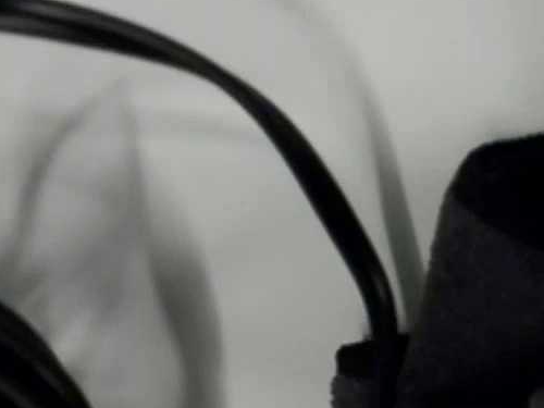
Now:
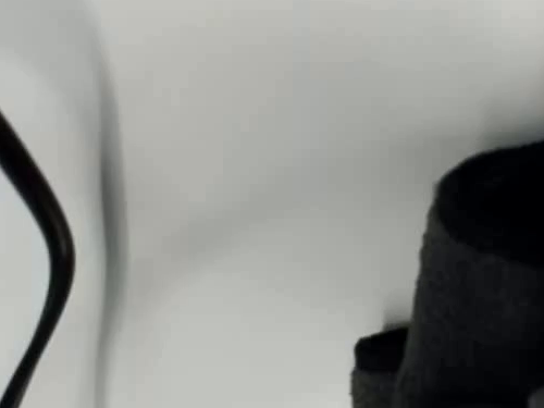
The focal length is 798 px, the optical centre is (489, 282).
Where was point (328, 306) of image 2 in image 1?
out of view
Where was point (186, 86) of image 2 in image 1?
[466, 103]
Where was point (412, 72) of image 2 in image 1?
out of view
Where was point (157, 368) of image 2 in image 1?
out of view
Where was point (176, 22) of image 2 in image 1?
[444, 36]
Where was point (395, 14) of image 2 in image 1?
out of view
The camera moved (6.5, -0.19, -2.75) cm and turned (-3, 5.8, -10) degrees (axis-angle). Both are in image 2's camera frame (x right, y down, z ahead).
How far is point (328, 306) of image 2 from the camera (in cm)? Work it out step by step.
In image 1: out of view, so can't triangulate
Depth ≈ 21.2 cm
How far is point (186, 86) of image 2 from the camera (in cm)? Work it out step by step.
In image 1: (466, 103)
Lens distortion: small
Without the rotation = (466, 103) rotated by (3, -5.8, 10) degrees = (420, 49)
Shift in x = 420 − 186 = 234 px
Pixels from centre = 420 − 489 = -69 px
Depth = (focal length × move right − pixels from centre × move ahead) / shift = (798 × 6.5 − (-69) × (-2.75)) / 234 = (5187 − 189.75) / 234 = 4997.25 / 234 = 21.4 cm
